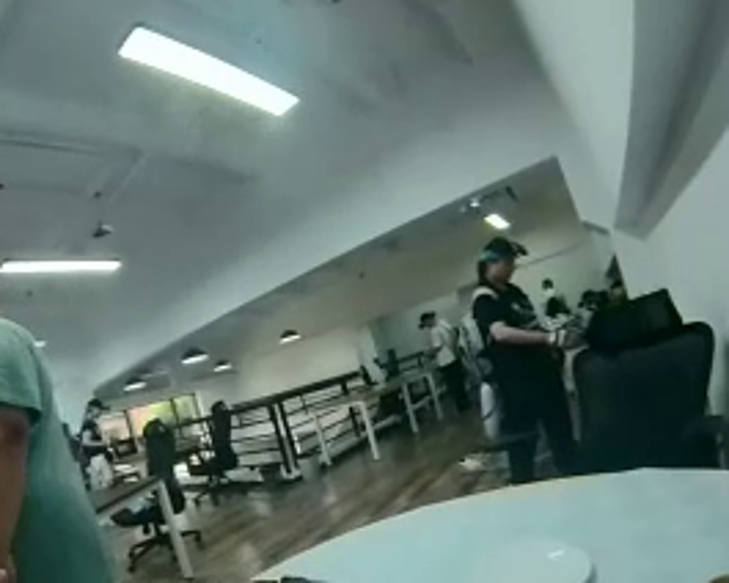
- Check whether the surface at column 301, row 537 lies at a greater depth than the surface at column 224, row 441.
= No.
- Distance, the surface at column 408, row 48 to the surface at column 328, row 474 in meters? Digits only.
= 3.9
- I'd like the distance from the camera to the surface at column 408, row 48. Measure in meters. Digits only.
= 3.0
